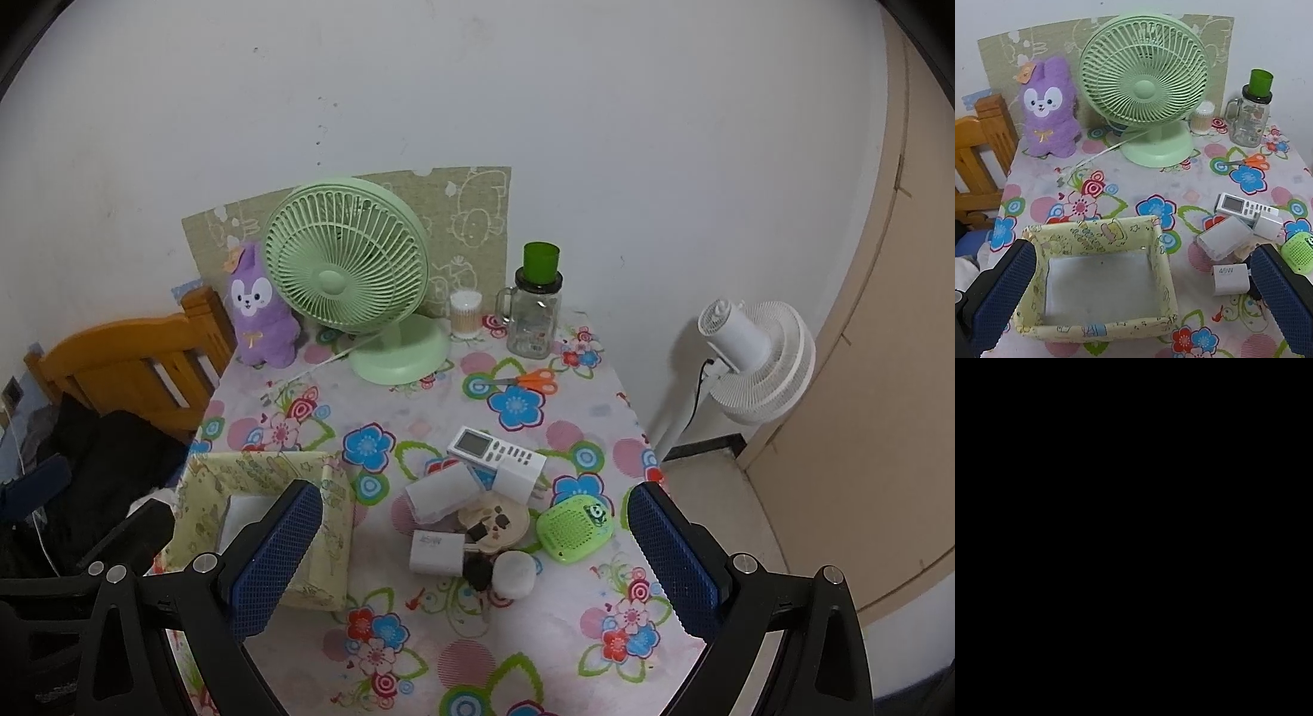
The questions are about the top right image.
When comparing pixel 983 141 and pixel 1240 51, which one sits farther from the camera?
pixel 983 141

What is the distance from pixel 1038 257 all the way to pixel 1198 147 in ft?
1.41

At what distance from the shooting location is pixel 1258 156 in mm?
580

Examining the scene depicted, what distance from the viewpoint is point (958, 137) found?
59.2 centimetres

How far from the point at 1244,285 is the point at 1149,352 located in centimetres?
17.1

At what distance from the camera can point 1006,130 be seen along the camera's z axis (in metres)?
0.60

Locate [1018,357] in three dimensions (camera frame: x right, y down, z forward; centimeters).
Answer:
(-17.6, 27.2, 30.7)

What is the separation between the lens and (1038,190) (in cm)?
53.8

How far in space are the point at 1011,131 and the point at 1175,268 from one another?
0.50 m

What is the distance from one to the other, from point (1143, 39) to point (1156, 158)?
0.28 m

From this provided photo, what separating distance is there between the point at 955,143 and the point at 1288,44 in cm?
93.6

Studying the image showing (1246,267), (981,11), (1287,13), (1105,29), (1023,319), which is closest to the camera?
(1023,319)

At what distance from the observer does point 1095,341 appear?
1.041ft

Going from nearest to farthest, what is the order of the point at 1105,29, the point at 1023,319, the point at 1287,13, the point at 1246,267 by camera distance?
the point at 1023,319, the point at 1105,29, the point at 1246,267, the point at 1287,13

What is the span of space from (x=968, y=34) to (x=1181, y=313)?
696 millimetres

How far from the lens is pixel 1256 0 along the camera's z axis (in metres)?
0.47

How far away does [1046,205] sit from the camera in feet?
1.67

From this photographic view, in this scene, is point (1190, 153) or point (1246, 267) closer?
point (1246, 267)

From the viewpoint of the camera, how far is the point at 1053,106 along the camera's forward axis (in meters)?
0.53

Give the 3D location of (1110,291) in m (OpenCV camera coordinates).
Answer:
(-0.036, 0.172, 0.381)

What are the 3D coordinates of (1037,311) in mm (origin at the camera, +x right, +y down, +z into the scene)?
(-134, 185, 319)

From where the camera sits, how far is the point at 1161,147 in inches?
23.08

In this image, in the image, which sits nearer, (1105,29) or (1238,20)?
(1105,29)
